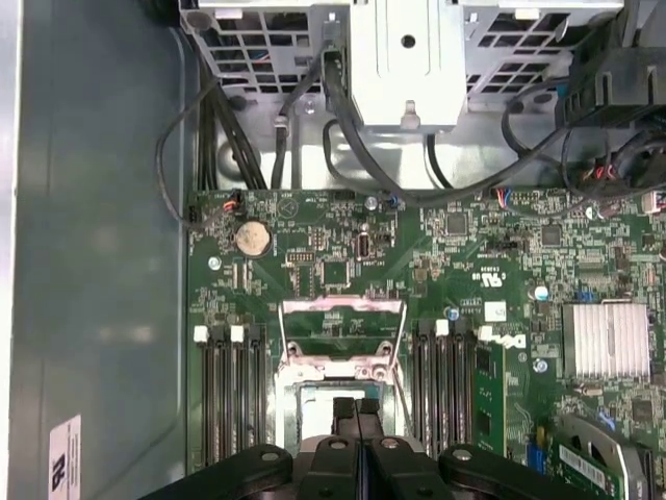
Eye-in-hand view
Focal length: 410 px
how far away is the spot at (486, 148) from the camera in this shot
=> 26.7 centimetres
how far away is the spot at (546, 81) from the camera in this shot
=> 24.0 centimetres
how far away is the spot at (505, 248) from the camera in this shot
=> 24.5 centimetres
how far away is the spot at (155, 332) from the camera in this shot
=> 20.7 centimetres
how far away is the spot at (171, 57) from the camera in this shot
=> 23.0 centimetres
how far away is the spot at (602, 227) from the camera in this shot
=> 25.1 centimetres
